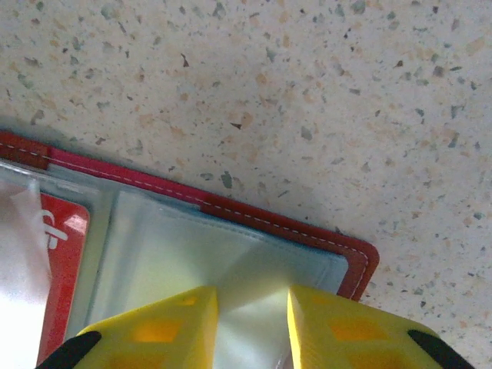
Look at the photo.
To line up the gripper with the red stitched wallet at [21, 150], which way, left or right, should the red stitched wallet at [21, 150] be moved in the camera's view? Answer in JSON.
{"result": "right"}
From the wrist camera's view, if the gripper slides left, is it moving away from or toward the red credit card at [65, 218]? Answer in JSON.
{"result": "toward"}
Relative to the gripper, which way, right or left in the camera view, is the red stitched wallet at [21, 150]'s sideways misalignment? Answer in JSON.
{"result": "left"}
